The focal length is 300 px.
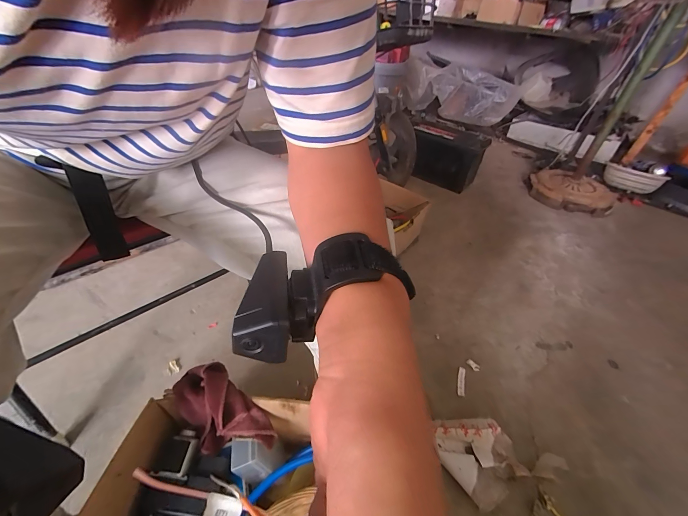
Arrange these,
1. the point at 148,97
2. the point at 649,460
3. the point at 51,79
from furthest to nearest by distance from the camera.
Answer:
the point at 649,460
the point at 148,97
the point at 51,79

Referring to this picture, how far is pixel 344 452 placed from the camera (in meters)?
0.096

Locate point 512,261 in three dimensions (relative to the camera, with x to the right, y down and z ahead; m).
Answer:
(0.579, 0.011, 1.031)

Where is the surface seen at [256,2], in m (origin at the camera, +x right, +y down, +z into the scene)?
(-0.053, -0.155, 0.182)

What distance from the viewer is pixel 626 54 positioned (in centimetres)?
137.4

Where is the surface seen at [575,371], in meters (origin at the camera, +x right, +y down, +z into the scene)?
(0.549, 0.269, 0.711)

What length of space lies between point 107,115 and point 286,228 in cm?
15.5

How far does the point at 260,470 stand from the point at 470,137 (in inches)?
53.02

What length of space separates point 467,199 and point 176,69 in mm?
1320

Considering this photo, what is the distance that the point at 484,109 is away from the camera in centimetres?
191.3

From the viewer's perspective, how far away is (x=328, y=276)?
0.162 metres

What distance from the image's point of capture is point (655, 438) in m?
0.612

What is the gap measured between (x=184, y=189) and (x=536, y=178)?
5.027ft

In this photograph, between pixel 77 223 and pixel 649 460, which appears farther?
pixel 649 460

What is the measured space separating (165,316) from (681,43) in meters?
2.386

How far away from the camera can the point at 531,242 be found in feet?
3.633

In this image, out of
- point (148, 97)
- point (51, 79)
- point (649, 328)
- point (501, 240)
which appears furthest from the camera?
point (501, 240)

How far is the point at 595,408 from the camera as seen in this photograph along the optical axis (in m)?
0.656

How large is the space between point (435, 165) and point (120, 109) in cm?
130.1

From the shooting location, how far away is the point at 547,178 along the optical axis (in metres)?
1.429

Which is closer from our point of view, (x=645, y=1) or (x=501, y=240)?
(x=501, y=240)

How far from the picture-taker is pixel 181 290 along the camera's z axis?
2.140ft
